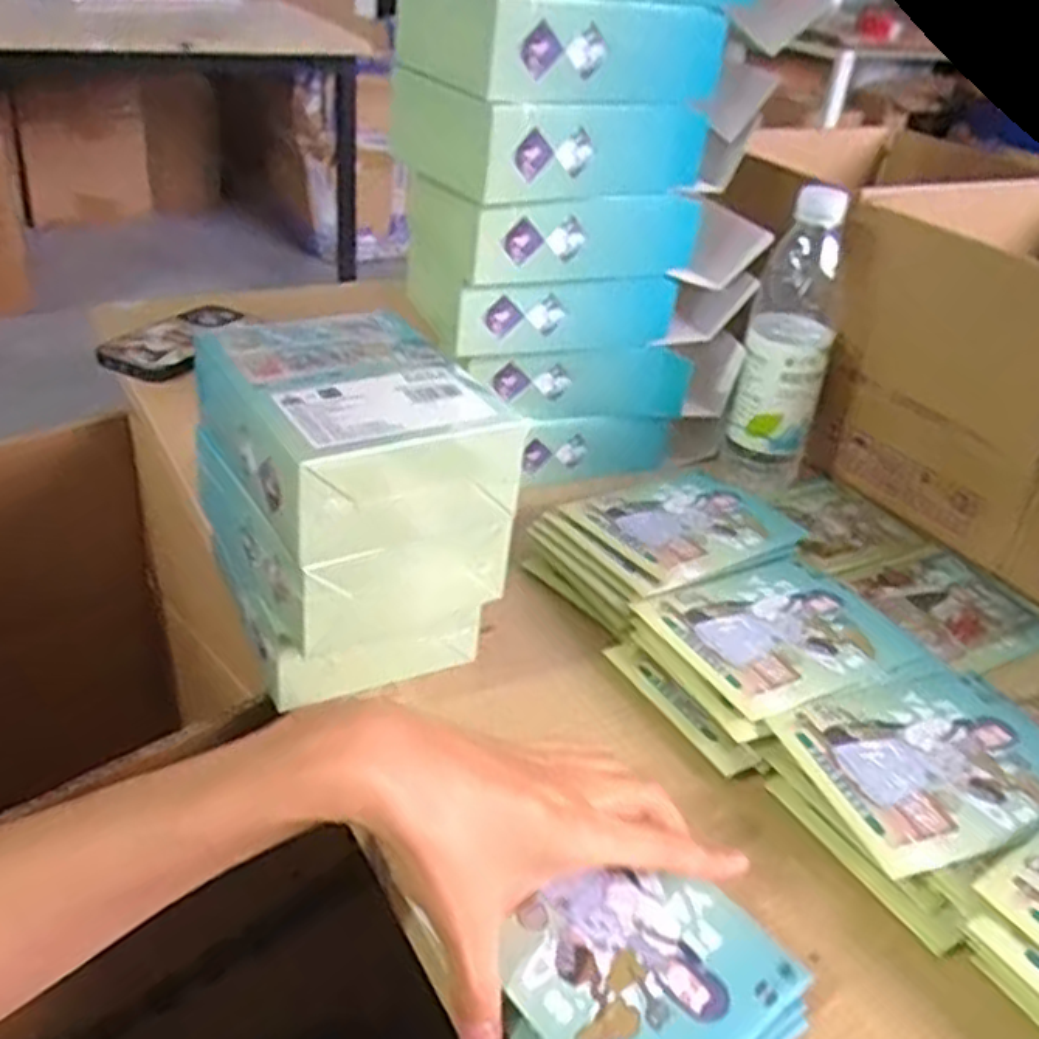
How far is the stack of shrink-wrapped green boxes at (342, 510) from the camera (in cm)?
52.3
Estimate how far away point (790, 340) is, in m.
0.70
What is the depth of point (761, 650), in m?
0.56
